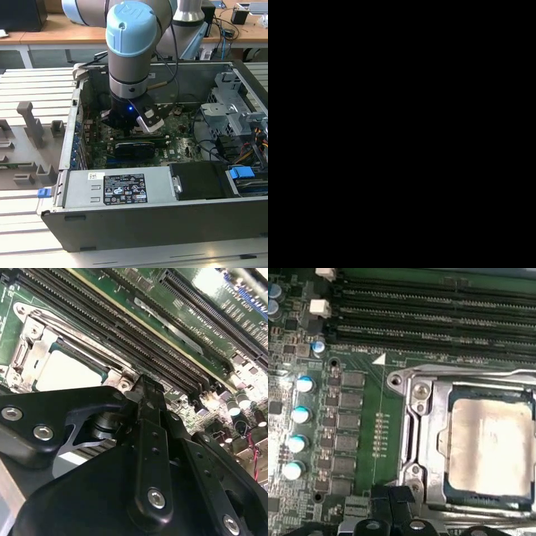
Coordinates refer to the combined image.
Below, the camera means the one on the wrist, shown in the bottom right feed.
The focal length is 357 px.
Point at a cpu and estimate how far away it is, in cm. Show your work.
Location: (491, 454)
Endpoints: (484, 495), (491, 399)
Size in the image = sqrt((491 - 484)^2 + (495 - 399)^2) = 96 px
Real size ≈ 4.5 cm
Distance from the camera = focal length * real size / size in the image = 357 * 4.5 / 96 = 16.7 cm
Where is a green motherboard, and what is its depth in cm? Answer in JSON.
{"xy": [351, 406], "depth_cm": 17.4}
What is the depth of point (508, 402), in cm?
17.4
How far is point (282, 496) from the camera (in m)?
0.17
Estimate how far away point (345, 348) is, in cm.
18.7
